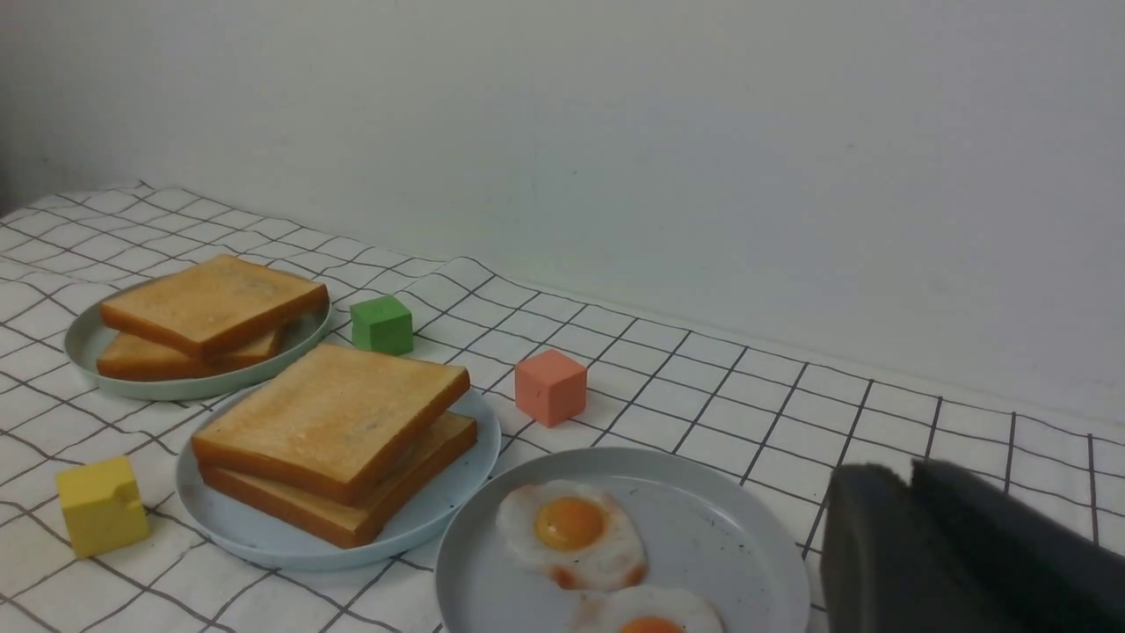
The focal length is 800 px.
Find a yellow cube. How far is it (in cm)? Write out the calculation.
Pixel: (102, 505)
Edge pixels: (92, 464), (114, 549)
Span in the image = √((114 - 92)² + (549 - 464)²) = 88 px
True span ≈ 4.7 cm
Depth = focal length · true span / span in the image = 800 · 4.7 / 88 = 42.7 cm
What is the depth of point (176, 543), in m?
0.431
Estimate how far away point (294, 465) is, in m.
0.428
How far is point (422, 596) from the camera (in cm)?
40.5
